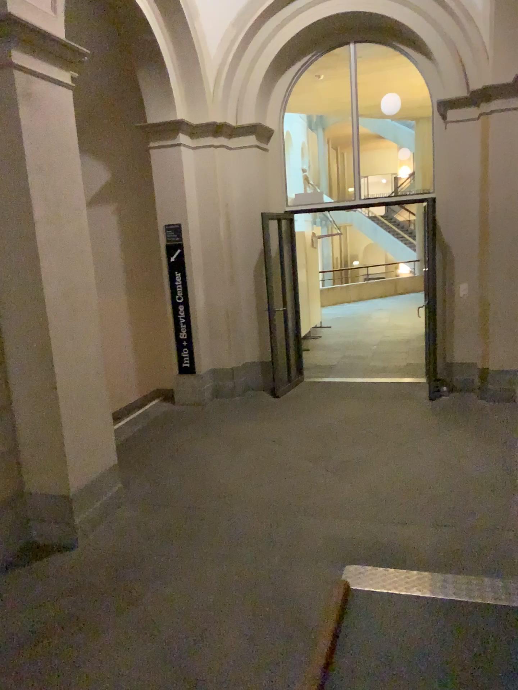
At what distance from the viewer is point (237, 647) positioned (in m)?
2.64

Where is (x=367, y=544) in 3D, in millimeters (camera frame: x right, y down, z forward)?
(634, 1197, 3400)

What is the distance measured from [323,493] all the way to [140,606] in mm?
1610

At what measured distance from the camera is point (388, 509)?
3812 mm

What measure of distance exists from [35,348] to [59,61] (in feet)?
5.81

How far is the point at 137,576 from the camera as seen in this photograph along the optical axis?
324 cm

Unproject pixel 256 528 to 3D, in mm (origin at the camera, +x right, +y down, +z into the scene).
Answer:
(-24, 1197, 3697)

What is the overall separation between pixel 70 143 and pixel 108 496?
95.6 inches

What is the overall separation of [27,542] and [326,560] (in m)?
1.87

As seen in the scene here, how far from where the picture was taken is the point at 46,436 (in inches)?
143

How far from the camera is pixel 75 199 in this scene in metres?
3.63

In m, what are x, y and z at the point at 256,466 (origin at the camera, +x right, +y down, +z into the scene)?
(-0.03, 1.01, 4.68)

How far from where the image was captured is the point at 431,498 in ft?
12.8

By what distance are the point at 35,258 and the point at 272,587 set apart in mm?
2329

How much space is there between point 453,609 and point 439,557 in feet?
1.61

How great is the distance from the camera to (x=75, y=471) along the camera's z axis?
369 cm

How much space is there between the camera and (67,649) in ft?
8.88

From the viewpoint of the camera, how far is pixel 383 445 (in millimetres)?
4934
